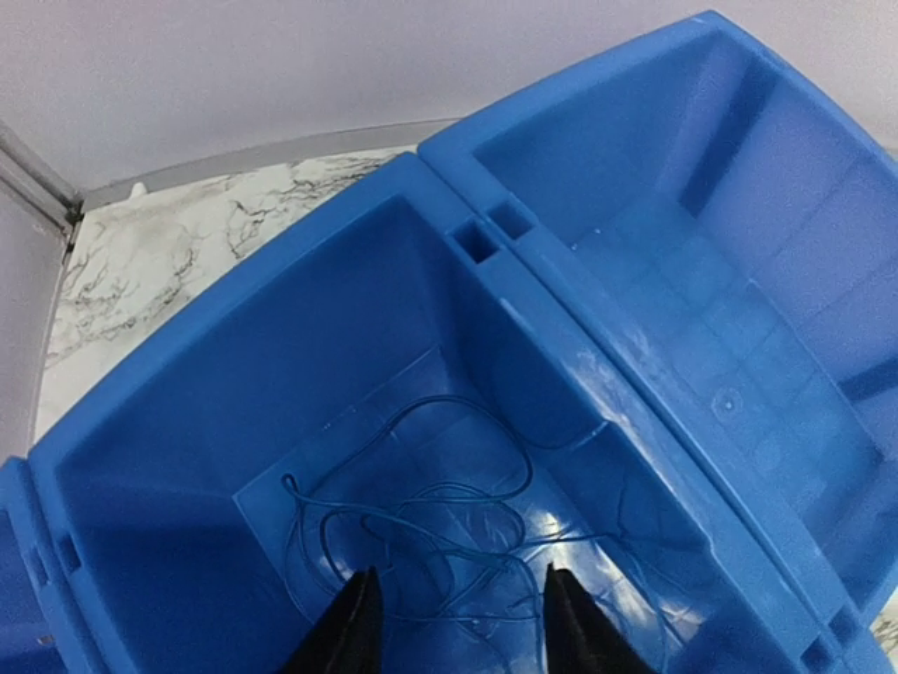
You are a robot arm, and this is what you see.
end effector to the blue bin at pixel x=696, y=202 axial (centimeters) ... 17.2
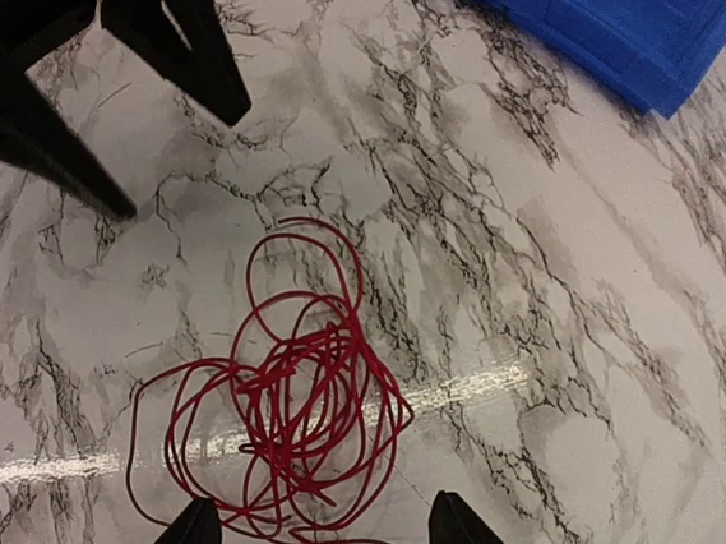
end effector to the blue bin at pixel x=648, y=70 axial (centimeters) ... 17.7
